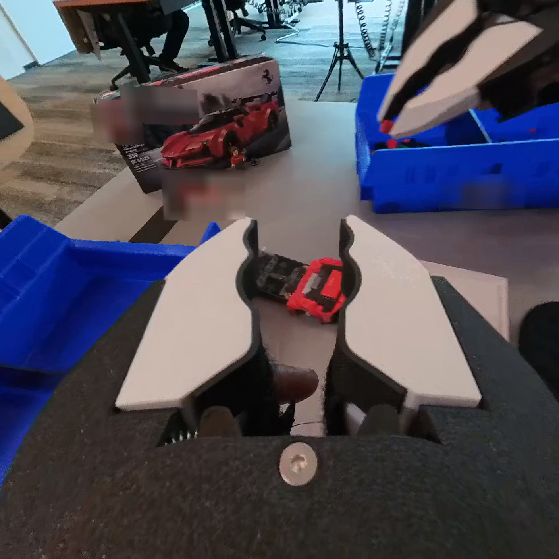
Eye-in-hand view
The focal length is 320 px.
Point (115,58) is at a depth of 357 cm.
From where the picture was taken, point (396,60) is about 230 cm away.
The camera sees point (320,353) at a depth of 31 cm.
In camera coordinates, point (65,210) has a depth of 179 cm.
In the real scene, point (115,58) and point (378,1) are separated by 310 cm, point to point.
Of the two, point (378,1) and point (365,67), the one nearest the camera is point (365,67).
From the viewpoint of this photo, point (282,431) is 28 cm away.
